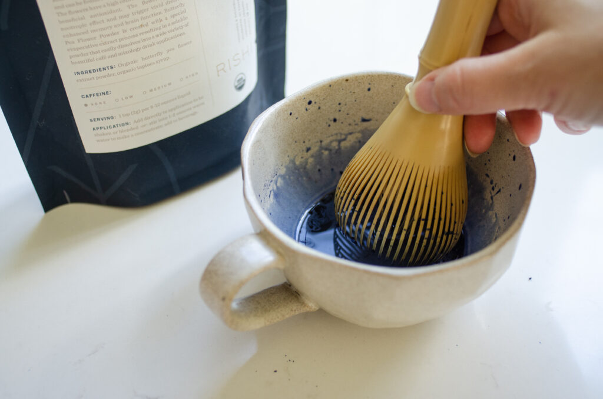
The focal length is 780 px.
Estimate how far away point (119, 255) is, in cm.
38.2
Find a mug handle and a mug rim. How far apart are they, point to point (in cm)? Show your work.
Mug handle: pixel (241, 273), depth ≈ 28.3 cm
Mug rim: pixel (351, 263), depth ≈ 27.8 cm
Gap across the image ≈ 4.0 cm
Depth gap = 28.3 - 27.8 = 0.5 cm
Distance = √(gap across the image² + depth gap²) = √(4.0² + 0.5²) = 4.0 cm
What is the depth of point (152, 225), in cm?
39.8
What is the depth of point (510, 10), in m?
0.336
